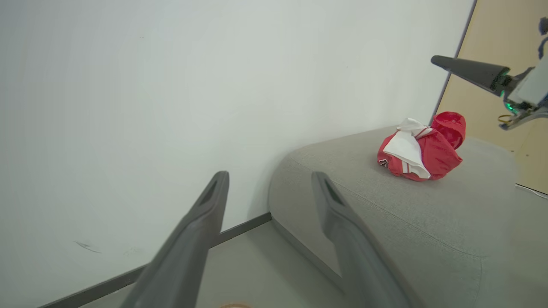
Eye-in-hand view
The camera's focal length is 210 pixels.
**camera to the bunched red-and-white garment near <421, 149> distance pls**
48.4 centimeters.

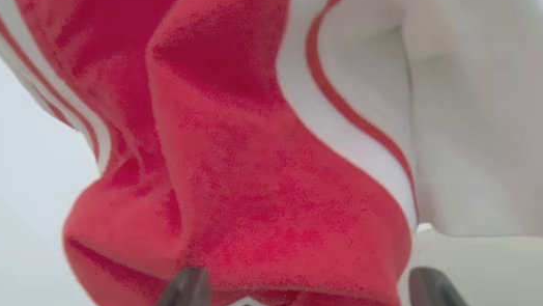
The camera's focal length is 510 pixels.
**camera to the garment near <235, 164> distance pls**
9.8 centimeters.

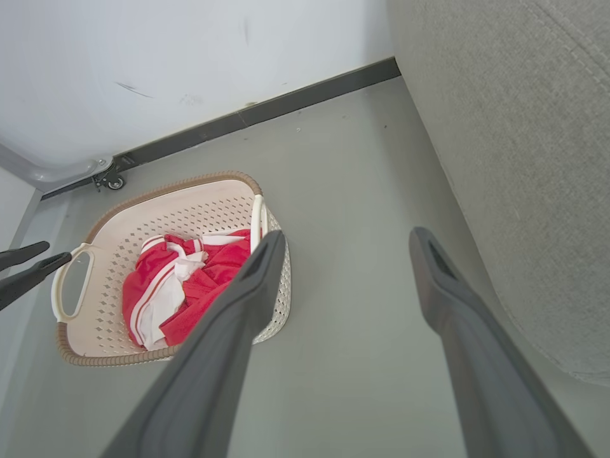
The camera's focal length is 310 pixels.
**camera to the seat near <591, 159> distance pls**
13.8 centimeters.

